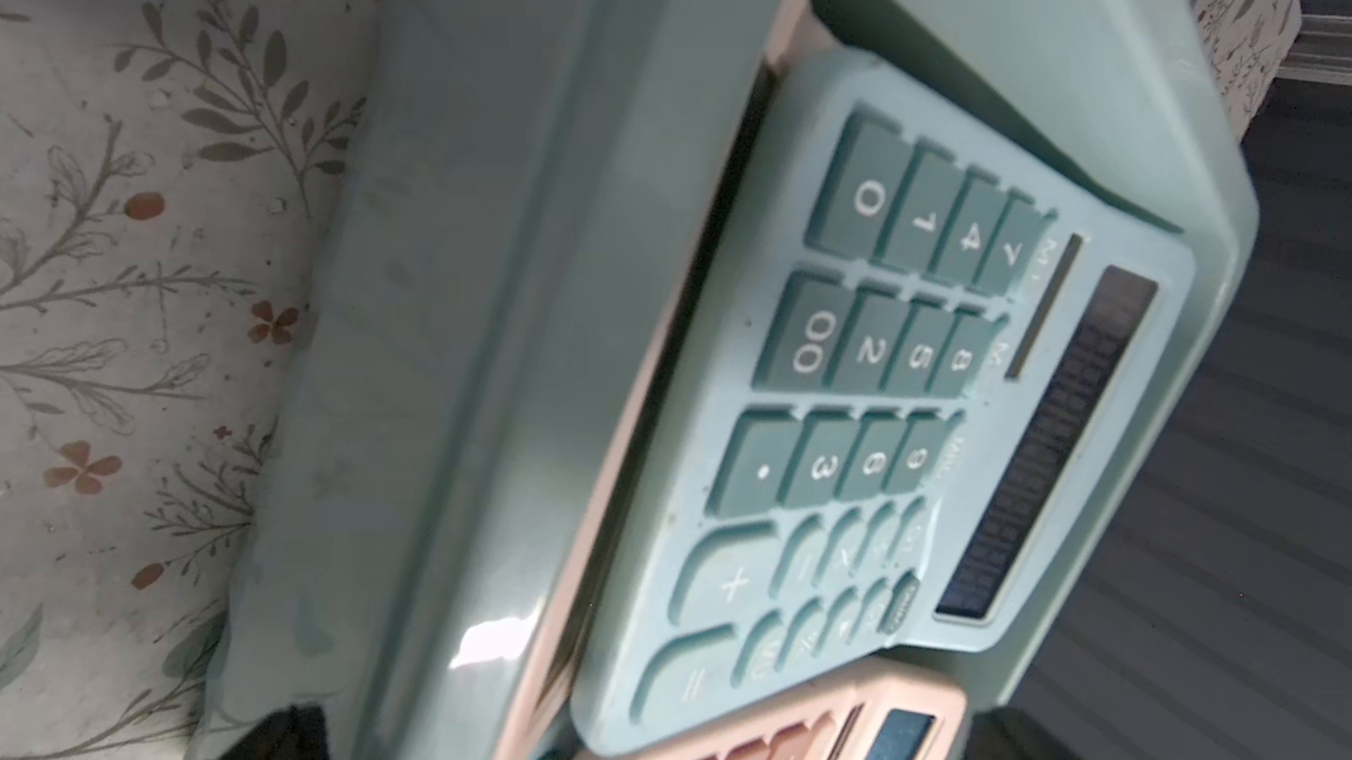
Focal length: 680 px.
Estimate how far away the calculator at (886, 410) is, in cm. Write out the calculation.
Real span ≈ 11.4 cm
Endpoints: (763, 696), (1004, 138)
Span in the image = √((1004 - 763)² + (696 - 138)²) = 608 px
Depth = focal length · real span / span in the image = 680 · 11.4 / 608 = 12.8 cm
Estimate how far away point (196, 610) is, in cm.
19.7
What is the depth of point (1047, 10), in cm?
9.2
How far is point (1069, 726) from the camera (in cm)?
68.2
